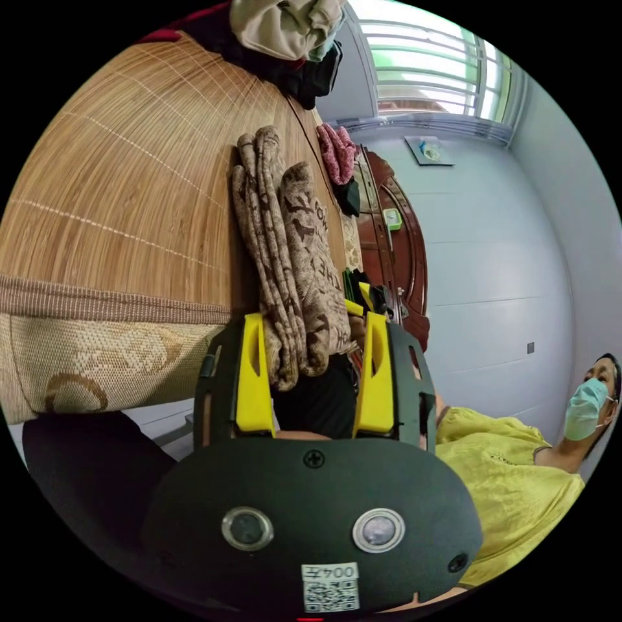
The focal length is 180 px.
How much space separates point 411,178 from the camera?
209.5 cm

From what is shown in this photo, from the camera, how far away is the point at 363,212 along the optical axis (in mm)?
1834

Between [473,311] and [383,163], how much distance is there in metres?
2.373

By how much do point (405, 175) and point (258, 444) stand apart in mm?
3388

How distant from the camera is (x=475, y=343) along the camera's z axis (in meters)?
1.493

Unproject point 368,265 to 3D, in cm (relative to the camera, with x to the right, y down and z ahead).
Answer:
(56.0, -52.4, 176.4)

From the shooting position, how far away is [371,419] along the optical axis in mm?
62

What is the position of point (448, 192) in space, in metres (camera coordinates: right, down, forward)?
(1.992, -1.843, 1.870)

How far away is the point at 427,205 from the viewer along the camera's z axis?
2040 millimetres

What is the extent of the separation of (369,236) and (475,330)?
5.234 feet

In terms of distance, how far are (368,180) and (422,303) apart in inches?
66.91

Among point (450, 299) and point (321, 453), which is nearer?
point (321, 453)

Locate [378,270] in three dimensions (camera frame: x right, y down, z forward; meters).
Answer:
(0.665, -0.477, 1.772)

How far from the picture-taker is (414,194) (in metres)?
2.102

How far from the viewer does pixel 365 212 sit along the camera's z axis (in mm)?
1842

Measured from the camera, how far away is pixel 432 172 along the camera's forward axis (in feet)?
6.357

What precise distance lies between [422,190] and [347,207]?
5.439 ft

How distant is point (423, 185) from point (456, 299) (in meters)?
1.774

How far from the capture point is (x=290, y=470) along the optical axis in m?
0.043

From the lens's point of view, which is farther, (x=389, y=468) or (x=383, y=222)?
(x=383, y=222)

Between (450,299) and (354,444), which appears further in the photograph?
(450,299)
